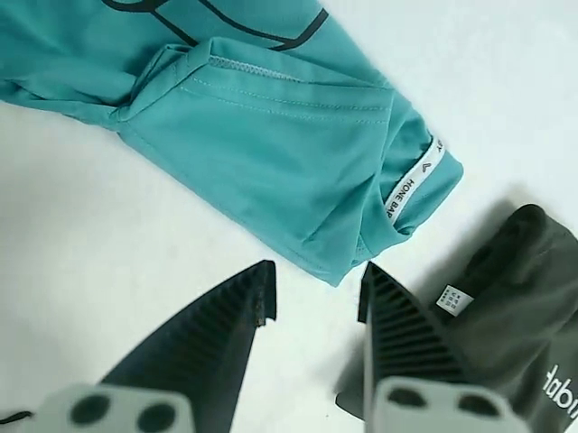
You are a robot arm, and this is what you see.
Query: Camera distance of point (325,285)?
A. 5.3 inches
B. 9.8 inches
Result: B
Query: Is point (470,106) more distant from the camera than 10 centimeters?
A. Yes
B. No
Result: A
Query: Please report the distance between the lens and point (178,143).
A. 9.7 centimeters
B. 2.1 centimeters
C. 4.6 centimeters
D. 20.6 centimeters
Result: D
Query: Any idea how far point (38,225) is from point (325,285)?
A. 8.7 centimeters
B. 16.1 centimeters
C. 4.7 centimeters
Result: B
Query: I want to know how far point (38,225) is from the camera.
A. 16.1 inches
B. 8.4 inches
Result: B
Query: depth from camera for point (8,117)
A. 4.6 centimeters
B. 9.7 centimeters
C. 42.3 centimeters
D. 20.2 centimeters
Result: D
